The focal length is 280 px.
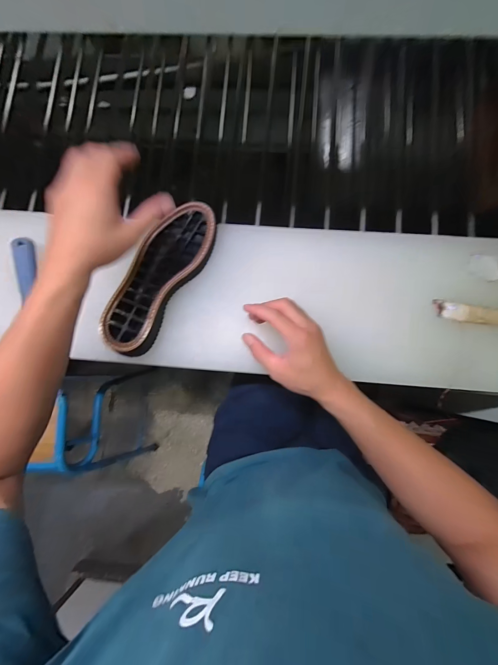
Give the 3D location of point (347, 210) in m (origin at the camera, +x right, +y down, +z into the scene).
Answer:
(0.183, -0.225, 0.520)

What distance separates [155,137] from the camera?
1.461ft

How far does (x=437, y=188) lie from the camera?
19.80 inches

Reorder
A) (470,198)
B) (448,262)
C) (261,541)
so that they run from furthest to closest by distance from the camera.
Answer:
1. (470,198)
2. (448,262)
3. (261,541)

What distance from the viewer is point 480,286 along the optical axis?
1.414ft

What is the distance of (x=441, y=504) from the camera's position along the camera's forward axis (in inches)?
12.19

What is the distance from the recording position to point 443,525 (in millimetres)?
303

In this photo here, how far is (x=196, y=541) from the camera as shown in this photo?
306 millimetres

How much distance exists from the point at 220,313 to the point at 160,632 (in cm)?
41.3

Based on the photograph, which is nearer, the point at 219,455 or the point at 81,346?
the point at 81,346

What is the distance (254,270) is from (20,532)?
461 mm

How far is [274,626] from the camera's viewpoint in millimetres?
183

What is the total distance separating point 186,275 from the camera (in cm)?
43.6

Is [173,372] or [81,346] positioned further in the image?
[173,372]

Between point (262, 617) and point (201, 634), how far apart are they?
0.042 meters

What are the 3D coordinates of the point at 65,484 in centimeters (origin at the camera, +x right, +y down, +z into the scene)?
(-71.8, 59.5, 110.2)

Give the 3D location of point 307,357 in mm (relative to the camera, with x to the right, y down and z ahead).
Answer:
(74, 32, 356)

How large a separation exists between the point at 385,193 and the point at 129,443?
122.1 centimetres

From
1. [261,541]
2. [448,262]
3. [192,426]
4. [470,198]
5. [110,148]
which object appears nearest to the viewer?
[261,541]

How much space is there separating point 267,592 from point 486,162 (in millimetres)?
696

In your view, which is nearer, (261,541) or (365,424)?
(261,541)

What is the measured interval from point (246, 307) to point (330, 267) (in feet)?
0.718

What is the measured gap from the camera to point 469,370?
0.416 m
